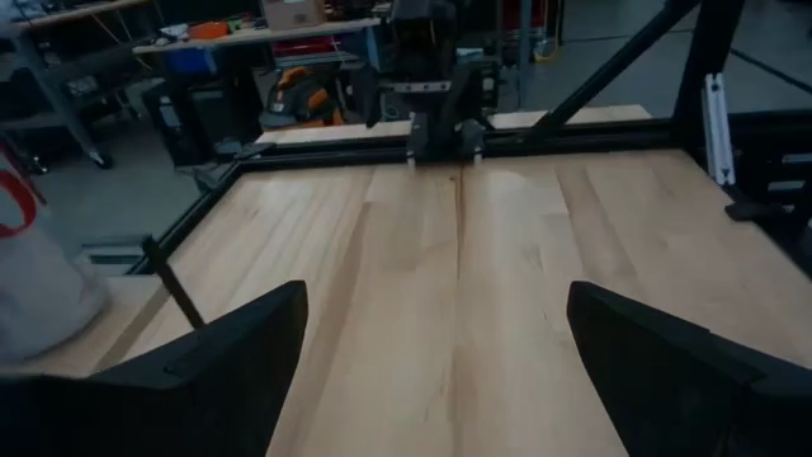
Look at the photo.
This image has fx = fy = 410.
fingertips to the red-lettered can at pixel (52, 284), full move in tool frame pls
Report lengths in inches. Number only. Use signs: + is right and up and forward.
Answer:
(-7.9, -1.8, 3.8)
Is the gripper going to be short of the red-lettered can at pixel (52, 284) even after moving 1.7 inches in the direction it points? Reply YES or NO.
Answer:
YES
